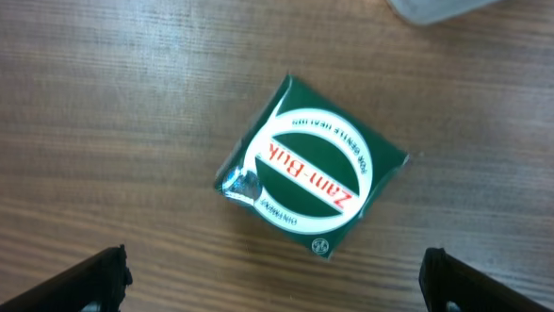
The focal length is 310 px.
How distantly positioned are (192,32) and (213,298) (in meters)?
0.15

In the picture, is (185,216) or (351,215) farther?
(185,216)

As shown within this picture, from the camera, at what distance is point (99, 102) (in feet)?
0.51

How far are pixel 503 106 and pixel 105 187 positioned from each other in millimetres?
211

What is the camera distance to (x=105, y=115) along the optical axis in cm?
15.6

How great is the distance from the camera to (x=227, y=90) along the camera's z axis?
0.15 m

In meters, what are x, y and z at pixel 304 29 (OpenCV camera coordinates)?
(0.013, -0.060, 0.145)

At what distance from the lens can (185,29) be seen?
0.478ft

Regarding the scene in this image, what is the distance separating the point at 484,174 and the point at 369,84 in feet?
0.26

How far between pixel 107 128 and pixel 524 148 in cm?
21.6

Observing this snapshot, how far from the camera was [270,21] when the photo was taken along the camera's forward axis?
14.4 centimetres

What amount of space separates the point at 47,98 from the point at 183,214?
91mm

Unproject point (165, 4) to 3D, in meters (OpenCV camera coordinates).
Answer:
(-0.053, -0.072, 0.143)

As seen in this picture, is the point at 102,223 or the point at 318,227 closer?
the point at 318,227

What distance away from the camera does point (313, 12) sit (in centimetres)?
14.3

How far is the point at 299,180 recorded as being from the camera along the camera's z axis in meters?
0.13

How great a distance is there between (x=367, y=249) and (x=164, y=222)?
0.376ft

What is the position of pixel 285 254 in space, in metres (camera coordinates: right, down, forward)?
(0.005, 0.055, 0.173)

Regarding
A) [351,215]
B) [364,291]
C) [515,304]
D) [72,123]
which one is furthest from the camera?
[364,291]

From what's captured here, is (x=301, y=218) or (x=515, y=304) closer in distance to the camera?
(x=515, y=304)

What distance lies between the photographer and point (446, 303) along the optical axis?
0.08 meters

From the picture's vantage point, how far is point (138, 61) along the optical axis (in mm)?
149

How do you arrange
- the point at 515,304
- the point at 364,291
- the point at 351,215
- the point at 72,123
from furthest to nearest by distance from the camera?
the point at 364,291 > the point at 72,123 > the point at 351,215 > the point at 515,304
